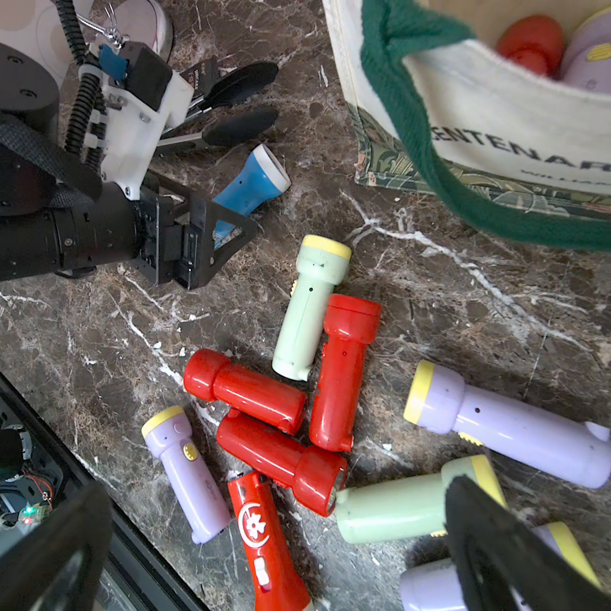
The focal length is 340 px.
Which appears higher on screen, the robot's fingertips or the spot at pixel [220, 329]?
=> The spot at pixel [220, 329]
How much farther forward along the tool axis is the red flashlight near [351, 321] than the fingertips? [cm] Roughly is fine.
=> About 18 centimeters
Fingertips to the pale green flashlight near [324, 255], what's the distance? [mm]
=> About 219 millimeters
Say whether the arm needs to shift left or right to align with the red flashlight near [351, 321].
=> Right
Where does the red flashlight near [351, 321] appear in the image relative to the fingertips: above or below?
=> Above
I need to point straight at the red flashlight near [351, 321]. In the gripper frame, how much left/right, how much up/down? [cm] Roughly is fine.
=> 6 centimeters to the right, then 5 centimeters down
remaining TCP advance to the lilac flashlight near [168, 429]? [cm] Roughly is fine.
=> About 19 centimeters
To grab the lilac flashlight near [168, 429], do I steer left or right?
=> Left
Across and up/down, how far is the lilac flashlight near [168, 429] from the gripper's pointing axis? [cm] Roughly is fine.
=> 11 centimeters to the left, then 17 centimeters down
